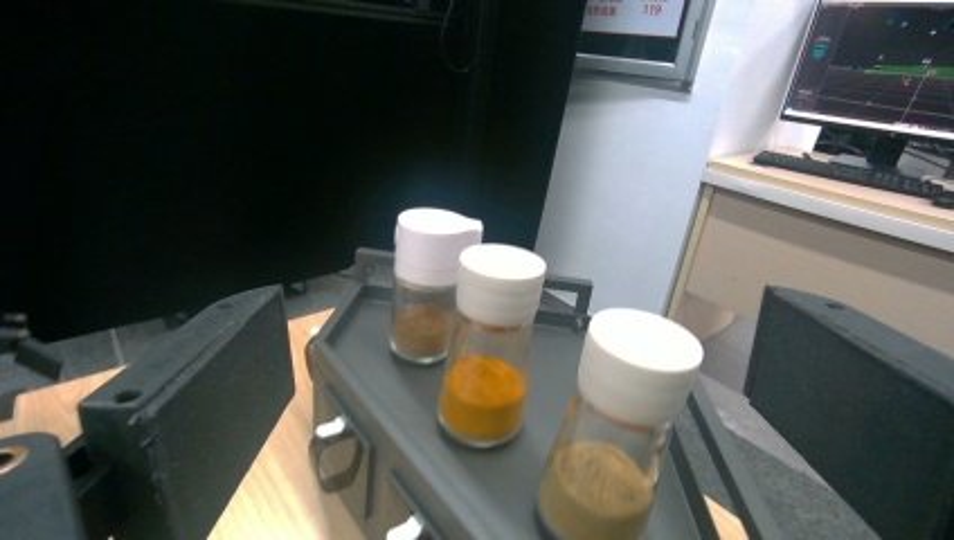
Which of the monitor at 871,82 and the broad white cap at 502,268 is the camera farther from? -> monitor
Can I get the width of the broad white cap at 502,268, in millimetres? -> 51
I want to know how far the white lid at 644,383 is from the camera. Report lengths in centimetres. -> 23.1
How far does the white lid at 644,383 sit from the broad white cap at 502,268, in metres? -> 0.114
